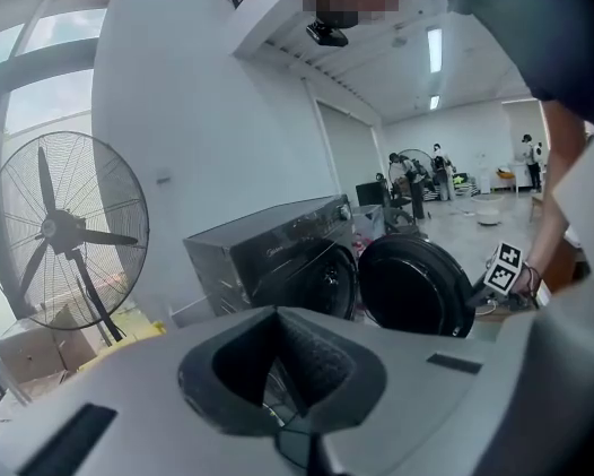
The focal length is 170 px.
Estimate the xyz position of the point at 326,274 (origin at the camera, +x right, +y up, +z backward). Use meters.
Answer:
(0.118, -0.142, -0.670)

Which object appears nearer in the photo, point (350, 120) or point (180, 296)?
point (180, 296)

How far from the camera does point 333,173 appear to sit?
7.577ft

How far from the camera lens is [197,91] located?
2.942ft

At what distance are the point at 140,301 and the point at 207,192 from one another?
2.710 ft

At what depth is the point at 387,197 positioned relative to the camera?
2727 millimetres

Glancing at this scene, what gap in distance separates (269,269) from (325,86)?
10.789 feet

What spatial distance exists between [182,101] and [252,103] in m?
0.685

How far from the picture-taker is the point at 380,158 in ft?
15.128

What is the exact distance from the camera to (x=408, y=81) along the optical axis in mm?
2491

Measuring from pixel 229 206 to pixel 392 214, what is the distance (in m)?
2.443

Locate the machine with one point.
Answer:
(274, 252)

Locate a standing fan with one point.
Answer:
(66, 230)

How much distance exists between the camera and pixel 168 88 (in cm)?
73.7

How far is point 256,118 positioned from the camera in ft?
4.394

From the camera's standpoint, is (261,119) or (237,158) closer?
(237,158)

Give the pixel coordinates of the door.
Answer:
[416, 286]

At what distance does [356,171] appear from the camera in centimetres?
316.2

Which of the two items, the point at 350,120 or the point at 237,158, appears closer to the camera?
the point at 237,158

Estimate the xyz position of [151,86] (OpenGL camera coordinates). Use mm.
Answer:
(-980, 1039, -644)
